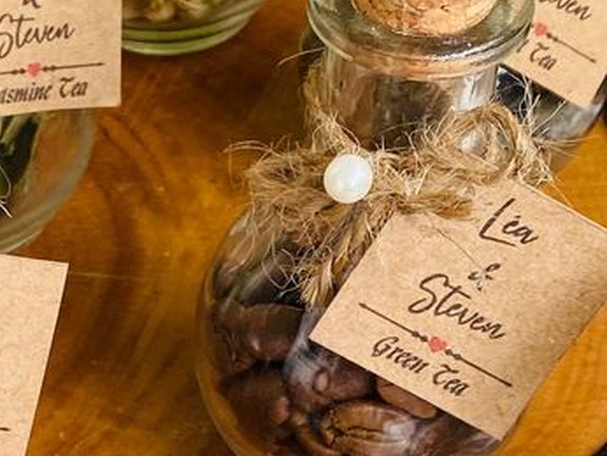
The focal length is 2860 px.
### Let me know the depth of the bottle neck at 404,64. [millimeters] Leave out the unit.
436

